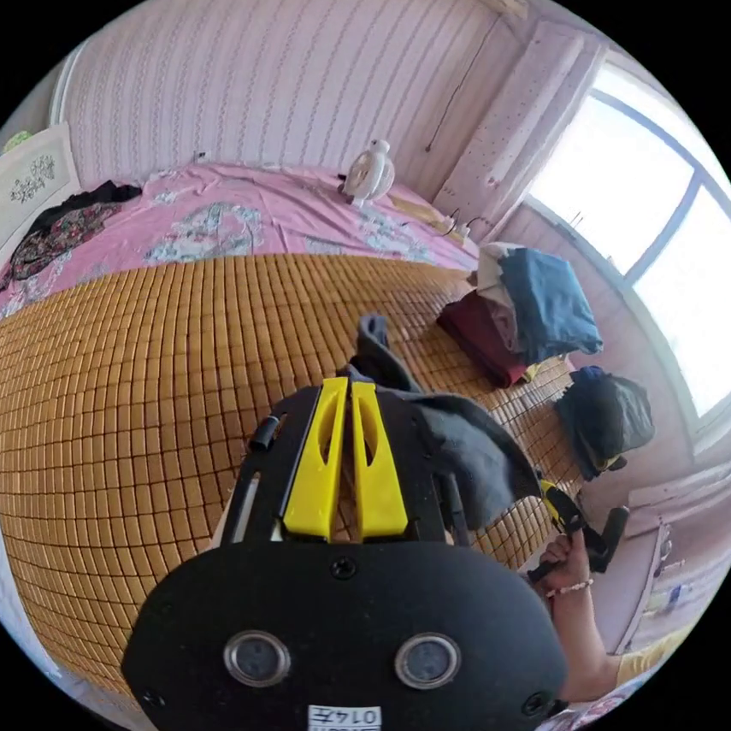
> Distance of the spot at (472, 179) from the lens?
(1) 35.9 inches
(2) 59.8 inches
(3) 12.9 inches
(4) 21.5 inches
2
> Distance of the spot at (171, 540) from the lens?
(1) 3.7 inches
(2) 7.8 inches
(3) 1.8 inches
2
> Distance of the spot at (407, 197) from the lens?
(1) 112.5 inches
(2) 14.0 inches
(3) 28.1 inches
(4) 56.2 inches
4
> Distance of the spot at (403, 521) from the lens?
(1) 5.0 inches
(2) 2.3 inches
2
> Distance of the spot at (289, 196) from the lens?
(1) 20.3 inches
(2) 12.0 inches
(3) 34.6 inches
3
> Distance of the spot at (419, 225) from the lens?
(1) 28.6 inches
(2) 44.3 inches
2
